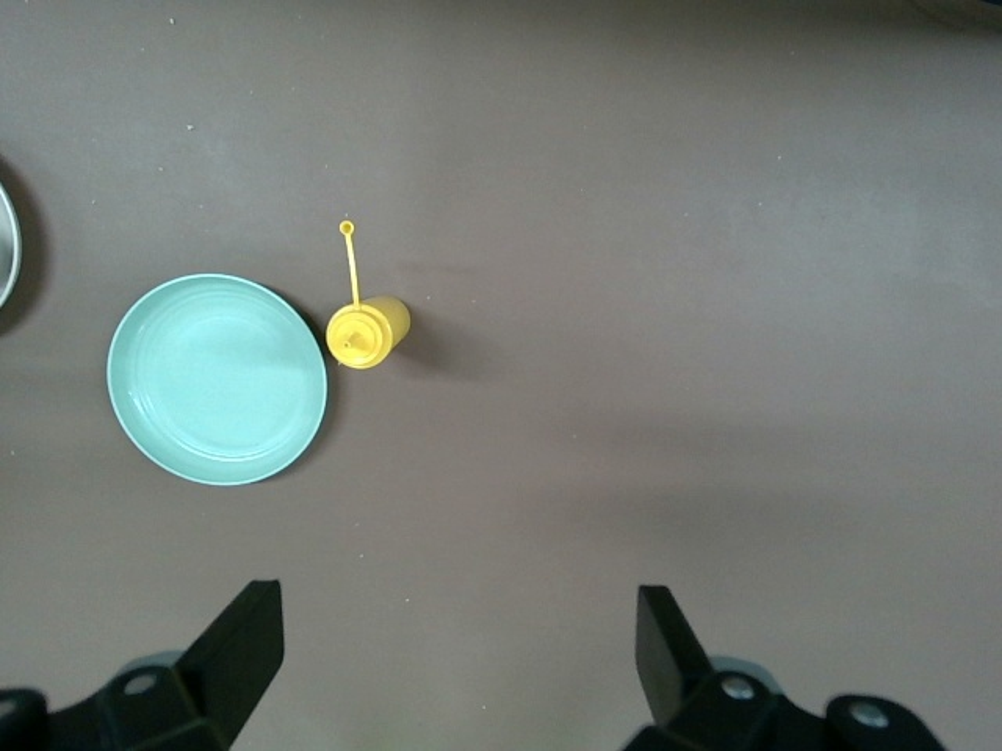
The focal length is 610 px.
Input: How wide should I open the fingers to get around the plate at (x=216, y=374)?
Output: Around 19.9 centimetres.
